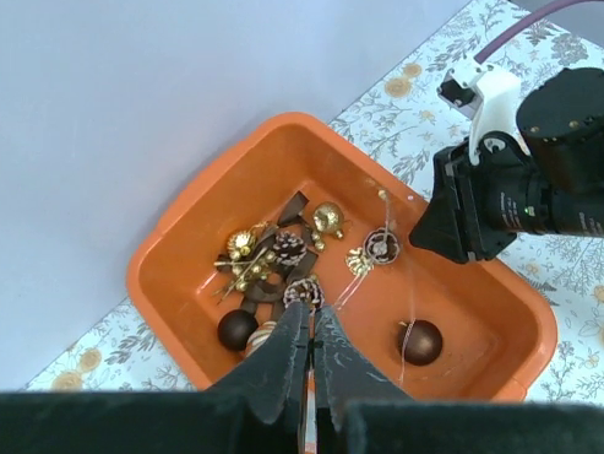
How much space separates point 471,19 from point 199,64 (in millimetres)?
508

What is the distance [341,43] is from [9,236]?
437 millimetres

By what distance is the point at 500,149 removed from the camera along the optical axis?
14.41 inches

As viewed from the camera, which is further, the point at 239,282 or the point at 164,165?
the point at 239,282

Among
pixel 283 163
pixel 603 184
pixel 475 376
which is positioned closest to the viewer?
pixel 603 184

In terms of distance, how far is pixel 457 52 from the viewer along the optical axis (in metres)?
0.75

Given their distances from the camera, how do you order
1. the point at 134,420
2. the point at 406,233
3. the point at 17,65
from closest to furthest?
the point at 134,420 < the point at 17,65 < the point at 406,233

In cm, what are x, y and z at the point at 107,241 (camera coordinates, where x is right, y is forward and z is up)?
(-21.7, 53.8, -1.6)

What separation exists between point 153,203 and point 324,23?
288mm

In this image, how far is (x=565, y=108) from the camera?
27.8cm

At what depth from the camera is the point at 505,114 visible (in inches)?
14.37

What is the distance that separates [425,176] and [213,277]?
0.31m

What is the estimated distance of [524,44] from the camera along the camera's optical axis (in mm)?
734

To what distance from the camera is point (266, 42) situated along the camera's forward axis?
0.52 meters

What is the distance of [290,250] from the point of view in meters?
0.58

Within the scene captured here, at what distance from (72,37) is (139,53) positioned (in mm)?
60

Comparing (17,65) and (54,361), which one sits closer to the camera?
(17,65)

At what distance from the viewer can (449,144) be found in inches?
26.34

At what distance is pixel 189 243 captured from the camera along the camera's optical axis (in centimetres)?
56.6

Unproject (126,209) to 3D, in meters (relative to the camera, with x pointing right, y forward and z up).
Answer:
(-0.191, 0.529, 0.019)

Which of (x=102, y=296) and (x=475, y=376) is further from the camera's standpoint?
(x=102, y=296)

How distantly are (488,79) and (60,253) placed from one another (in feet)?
1.43

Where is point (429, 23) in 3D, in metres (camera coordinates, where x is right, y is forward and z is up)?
(0.196, 0.743, 0.312)
